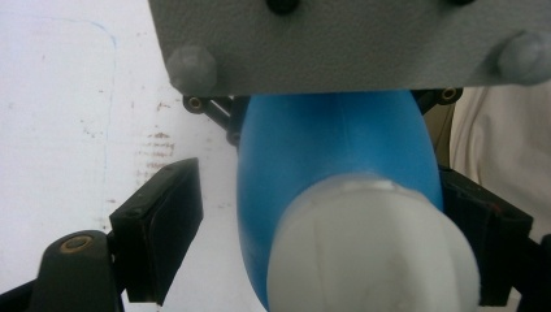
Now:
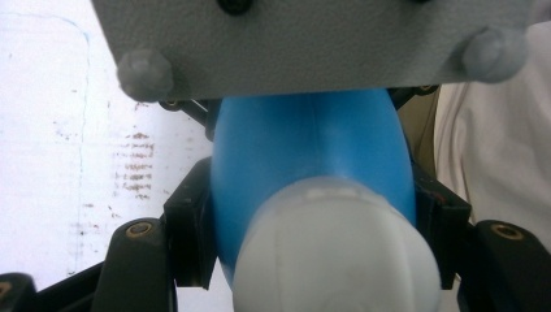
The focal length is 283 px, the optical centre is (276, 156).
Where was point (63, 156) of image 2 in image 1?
[88, 153]
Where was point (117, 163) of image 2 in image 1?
[139, 161]
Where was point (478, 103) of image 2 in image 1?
[497, 109]
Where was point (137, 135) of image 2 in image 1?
[158, 135]
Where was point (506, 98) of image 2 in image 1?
[526, 105]
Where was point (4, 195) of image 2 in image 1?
[34, 189]
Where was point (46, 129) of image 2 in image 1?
[73, 127]
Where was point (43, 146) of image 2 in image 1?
[70, 143]
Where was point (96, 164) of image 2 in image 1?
[119, 162]
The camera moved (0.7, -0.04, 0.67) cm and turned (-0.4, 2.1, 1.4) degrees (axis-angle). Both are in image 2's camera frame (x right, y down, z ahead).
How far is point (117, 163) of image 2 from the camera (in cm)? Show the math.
Same point in image 1: (139, 161)
Lens distortion: small
Without the rotation = (139, 161) rotated by (0.4, -2.1, -1.4) degrees = (126, 163)
Parallax in x = 126 − 117 = 9 px, too small to triangulate
Depth by eye ≈ 30.9 cm
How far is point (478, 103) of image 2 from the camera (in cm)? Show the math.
Same point in image 1: (497, 109)
Lens distortion: small
Without the rotation = (497, 109) rotated by (0.4, -2.1, -1.4) degrees = (480, 103)
Parallax in x = 480 − 478 = 2 px, too small to triangulate
Depth by eye ≈ 37.8 cm
